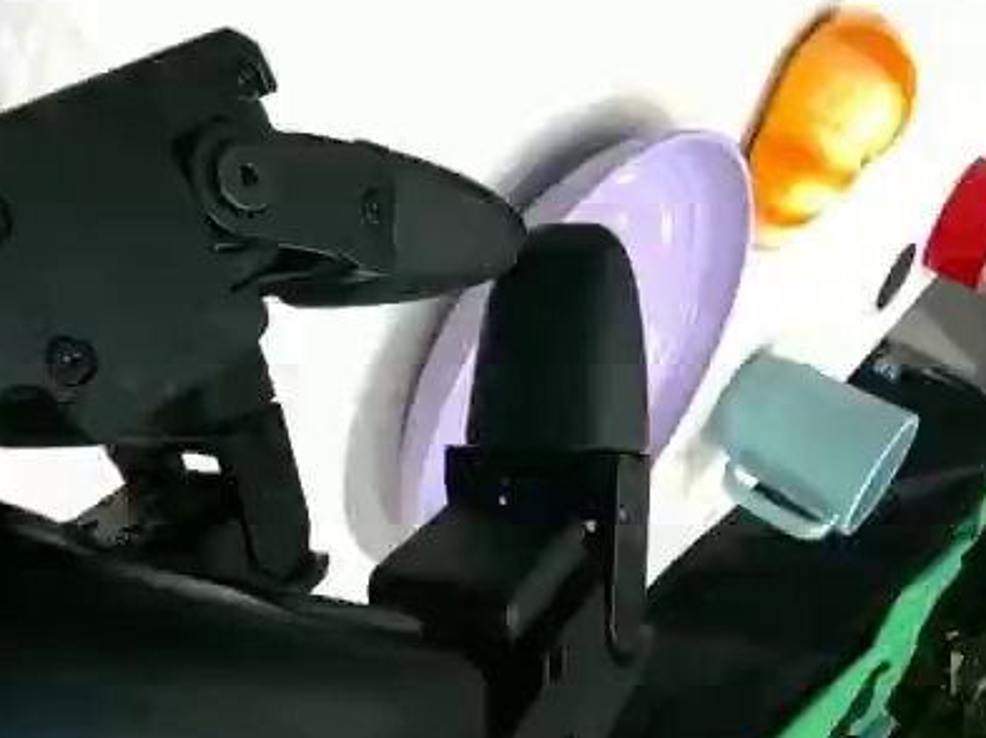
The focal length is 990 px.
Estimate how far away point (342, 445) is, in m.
0.310
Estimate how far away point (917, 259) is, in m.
0.798
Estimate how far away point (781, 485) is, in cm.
57.5
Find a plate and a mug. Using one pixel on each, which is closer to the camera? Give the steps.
Plate: pixel (663, 257), depth ≈ 40.0 cm
Mug: pixel (806, 448), depth ≈ 55.8 cm
Compare the depths: 40.0 < 55.8
Answer: plate
